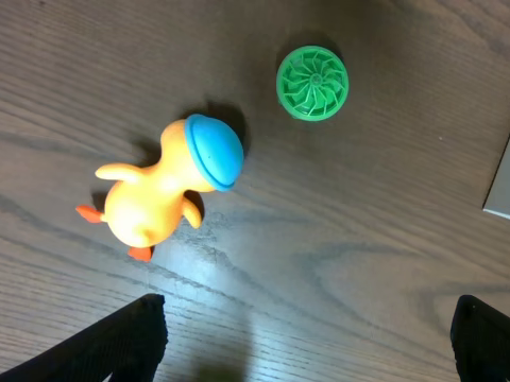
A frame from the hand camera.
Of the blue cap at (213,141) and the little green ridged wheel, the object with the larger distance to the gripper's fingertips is the little green ridged wheel.
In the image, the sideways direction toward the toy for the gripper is left.
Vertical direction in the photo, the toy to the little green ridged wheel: up.
